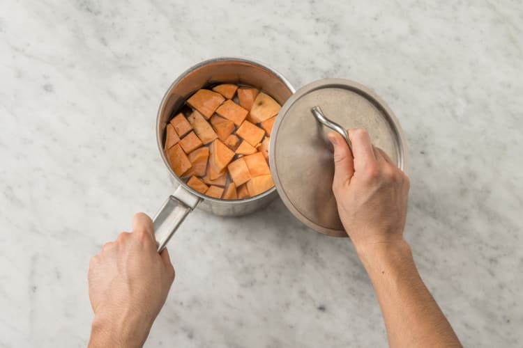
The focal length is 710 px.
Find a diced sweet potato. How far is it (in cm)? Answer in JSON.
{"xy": [206, 101], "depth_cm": 88.4}
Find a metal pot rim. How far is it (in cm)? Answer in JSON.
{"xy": [165, 100], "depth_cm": 79.9}
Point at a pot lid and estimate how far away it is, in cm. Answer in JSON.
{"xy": [316, 151], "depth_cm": 75.7}
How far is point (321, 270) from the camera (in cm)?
90.7
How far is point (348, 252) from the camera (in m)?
0.912
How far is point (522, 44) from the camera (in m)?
0.981
